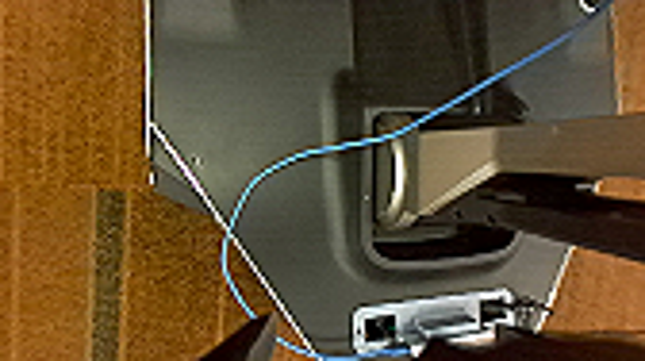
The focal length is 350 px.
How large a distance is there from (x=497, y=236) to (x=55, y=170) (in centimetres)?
71.8

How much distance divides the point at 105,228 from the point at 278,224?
0.43 m

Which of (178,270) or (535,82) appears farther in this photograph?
(178,270)

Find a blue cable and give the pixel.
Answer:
(289,159)

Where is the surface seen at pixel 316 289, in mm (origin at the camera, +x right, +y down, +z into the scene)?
(-6, 126, 401)

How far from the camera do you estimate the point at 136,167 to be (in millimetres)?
637

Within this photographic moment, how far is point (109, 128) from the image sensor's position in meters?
0.62

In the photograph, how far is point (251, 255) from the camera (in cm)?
38.1

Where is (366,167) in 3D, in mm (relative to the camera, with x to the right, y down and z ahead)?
(47, -15, 370)

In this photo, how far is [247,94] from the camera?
1.261ft

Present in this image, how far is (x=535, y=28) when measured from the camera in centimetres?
48.6

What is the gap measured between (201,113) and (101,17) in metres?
0.40

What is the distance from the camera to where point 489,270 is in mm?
454

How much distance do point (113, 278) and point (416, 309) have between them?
1.801ft

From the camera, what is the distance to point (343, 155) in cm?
38.9

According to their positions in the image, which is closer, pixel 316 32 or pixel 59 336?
pixel 316 32

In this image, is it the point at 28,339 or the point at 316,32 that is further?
the point at 28,339

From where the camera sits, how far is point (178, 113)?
0.37 m
